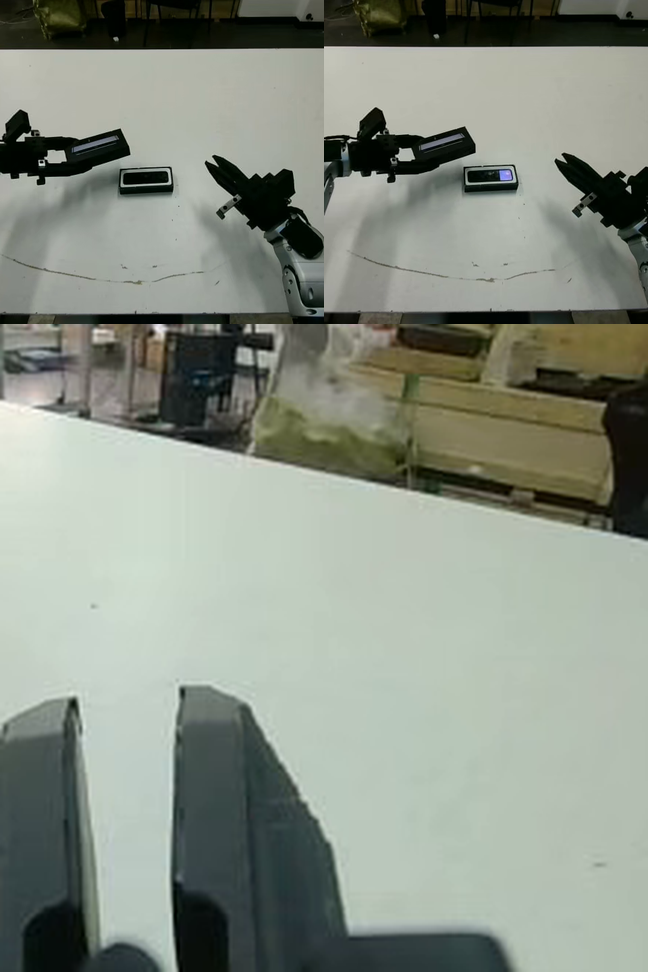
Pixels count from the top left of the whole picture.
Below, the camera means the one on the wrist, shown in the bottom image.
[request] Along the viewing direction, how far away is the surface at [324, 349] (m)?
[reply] 2.84 meters.
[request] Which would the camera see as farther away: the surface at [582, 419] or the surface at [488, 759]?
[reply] The surface at [582, 419].
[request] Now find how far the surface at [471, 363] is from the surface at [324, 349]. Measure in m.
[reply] 0.47 meters.
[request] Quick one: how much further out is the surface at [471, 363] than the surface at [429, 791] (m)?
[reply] 2.68 meters.
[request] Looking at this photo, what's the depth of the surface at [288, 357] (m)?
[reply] 2.80 meters.
